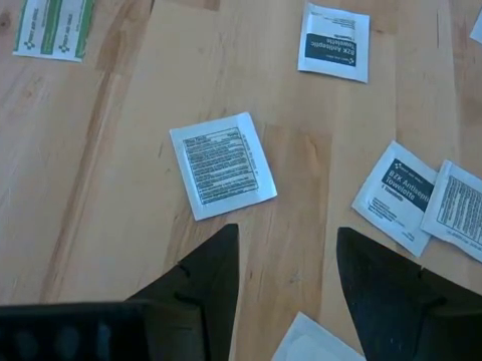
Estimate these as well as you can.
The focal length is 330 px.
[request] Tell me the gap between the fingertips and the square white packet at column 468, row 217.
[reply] The gap is 5.9 in.
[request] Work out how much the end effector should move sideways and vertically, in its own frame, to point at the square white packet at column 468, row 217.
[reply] Shift 4.7 in to the right and 1.3 in down.
